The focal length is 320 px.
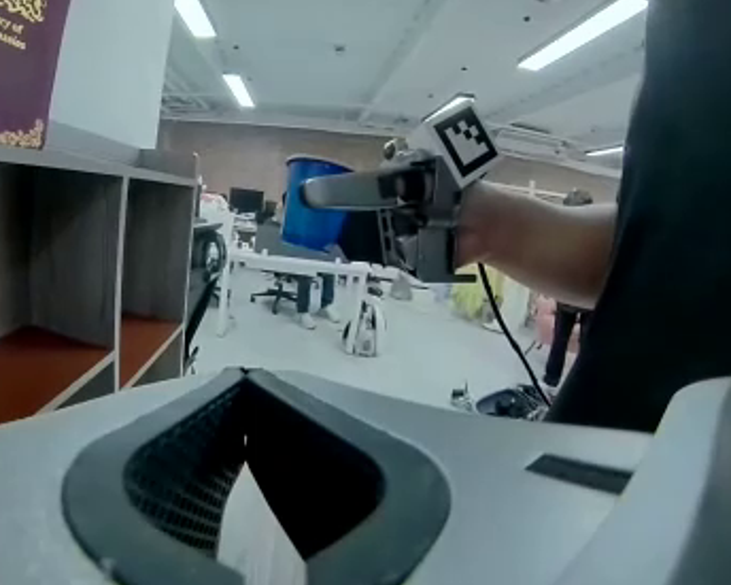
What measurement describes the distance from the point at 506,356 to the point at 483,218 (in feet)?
11.893

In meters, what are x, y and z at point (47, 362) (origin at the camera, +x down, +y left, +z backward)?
(0.096, 0.309, -0.228)

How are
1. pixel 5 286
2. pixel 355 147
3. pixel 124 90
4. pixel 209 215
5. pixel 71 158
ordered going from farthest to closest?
pixel 355 147 > pixel 209 215 > pixel 124 90 > pixel 5 286 > pixel 71 158

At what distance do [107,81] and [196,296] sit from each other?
0.861 m

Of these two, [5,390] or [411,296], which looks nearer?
[5,390]

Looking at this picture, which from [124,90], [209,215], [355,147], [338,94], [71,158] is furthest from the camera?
[355,147]

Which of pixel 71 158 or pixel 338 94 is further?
pixel 338 94

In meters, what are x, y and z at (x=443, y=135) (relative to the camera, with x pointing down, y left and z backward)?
(-0.129, -0.073, -0.265)

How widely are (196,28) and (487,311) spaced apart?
14.434ft

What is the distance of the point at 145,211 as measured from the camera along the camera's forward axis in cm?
48.1

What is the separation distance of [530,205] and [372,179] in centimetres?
17.7

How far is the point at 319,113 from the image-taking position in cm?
440.7

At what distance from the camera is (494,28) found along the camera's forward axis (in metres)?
2.374

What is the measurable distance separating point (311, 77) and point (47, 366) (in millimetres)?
4435

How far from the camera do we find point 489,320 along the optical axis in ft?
14.285

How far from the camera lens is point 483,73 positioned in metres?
3.319

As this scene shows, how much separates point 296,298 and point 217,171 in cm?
251.8

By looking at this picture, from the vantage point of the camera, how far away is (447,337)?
12.759 feet

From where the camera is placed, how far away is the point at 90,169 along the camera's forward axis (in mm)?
193

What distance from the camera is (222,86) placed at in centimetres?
354.1

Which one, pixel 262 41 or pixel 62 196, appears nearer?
pixel 62 196

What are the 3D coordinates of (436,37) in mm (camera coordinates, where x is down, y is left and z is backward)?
(-2304, -864, -2581)

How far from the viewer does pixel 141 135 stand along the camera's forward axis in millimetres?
459
